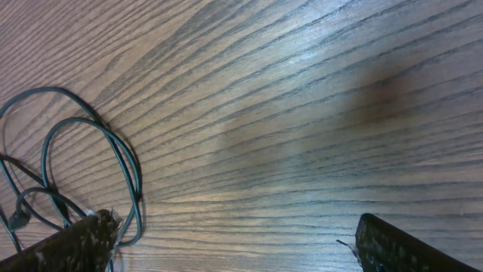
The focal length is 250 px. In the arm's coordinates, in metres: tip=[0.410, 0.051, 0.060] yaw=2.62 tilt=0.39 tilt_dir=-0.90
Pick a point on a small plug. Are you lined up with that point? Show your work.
Small plug: at (19, 219)
Where the gripper would land: (278, 161)
Gap right in the picture ~ -0.321 m
Gap up in the picture ~ -0.128 m
Picture right, in the arm's axes = (cos(yaw), sin(yaw)) = (cos(2.62), sin(2.62)) = (-0.867, 0.498)
Picture up, in the arm's axes = (-sin(yaw), cos(yaw)) = (-0.498, -0.867)
Move = gap right * picture right + gap up * picture up = -0.321 * (-0.867, 0.498) + (-0.128) * (-0.498, -0.867) = (0.342, -0.049) m
New position = tip + move = (0.410, 0.051) + (0.342, -0.049) = (0.752, 0.002) m
Distance to move = sqrt(0.342**2 + (-0.049)**2) = 0.345 m
Lined up (within 0.02 m)? 0.345 >= 0.02, so no
